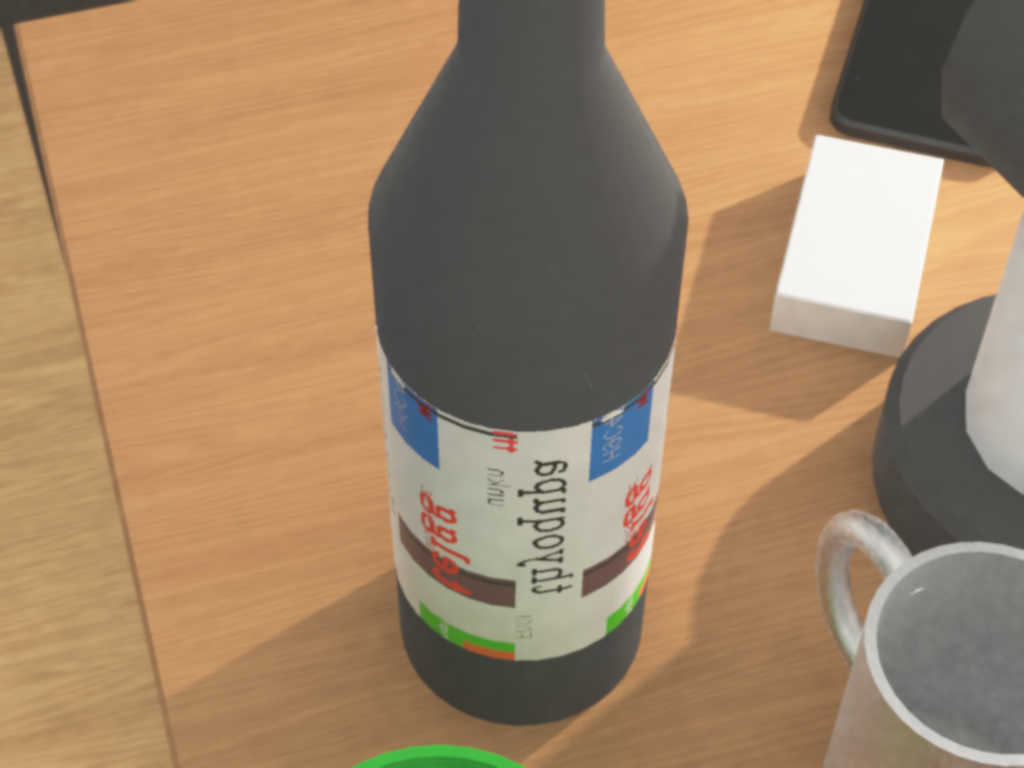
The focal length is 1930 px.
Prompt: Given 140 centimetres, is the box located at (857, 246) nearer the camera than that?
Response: yes

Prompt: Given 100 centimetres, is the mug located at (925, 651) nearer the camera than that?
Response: yes

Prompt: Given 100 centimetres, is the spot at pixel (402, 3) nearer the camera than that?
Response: yes

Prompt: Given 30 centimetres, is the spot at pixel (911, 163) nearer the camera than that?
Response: no

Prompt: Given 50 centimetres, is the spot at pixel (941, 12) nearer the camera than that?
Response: no

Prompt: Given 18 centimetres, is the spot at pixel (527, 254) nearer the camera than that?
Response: no

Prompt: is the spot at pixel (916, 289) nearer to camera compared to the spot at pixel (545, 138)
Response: no

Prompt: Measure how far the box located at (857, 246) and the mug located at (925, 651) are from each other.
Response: Around 17.3 centimetres.

